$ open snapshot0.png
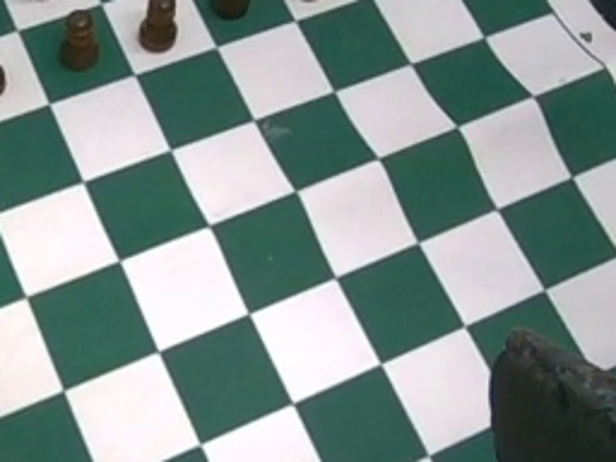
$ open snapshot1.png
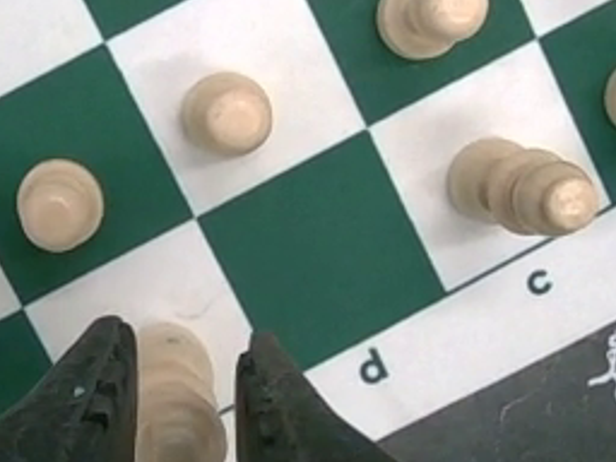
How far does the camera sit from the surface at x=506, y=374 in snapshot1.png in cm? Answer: 21.4 centimeters
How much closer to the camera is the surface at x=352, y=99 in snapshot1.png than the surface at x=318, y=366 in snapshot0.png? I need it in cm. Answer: 18.5 centimeters
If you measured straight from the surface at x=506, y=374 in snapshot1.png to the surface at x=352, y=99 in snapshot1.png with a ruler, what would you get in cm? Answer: 6.3 centimeters
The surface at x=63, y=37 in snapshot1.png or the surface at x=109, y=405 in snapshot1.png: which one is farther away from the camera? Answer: The surface at x=63, y=37 in snapshot1.png
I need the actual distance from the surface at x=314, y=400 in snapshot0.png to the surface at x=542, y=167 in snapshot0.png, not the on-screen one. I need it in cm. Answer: 13.9 centimeters
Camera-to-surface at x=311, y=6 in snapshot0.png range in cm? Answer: 44.7 centimeters
